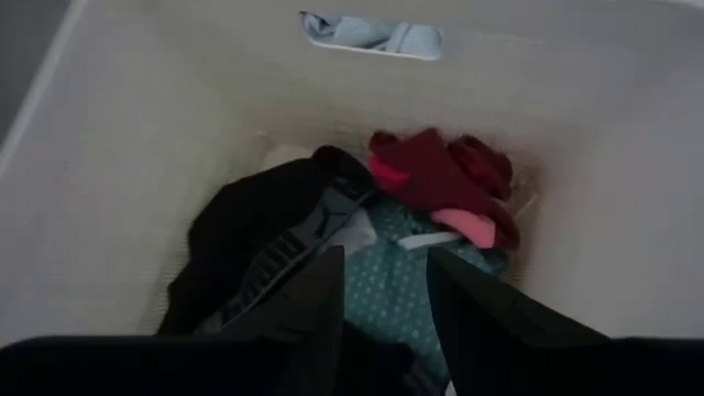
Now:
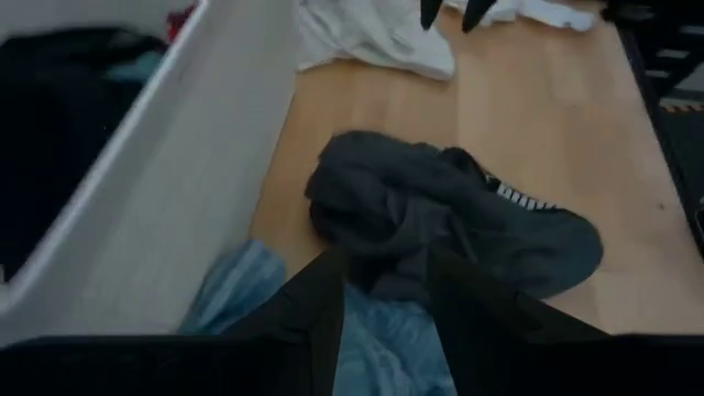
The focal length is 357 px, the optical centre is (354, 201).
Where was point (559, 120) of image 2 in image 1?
out of view
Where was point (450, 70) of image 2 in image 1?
out of view
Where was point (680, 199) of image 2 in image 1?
out of view
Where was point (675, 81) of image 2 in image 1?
out of view
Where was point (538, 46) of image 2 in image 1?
out of view
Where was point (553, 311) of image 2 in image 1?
on the gripper
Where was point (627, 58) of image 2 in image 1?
out of view
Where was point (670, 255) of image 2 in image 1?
out of view
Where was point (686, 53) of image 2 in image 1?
out of view
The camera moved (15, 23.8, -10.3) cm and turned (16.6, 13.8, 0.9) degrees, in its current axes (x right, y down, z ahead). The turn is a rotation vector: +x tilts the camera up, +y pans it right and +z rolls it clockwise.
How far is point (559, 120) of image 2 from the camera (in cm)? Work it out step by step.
In image 1: out of view, so can't triangulate
Depth by eye: about 44.5 cm
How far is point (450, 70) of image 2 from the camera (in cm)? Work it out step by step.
In image 1: out of view, so can't triangulate
Depth by eye: about 46.1 cm
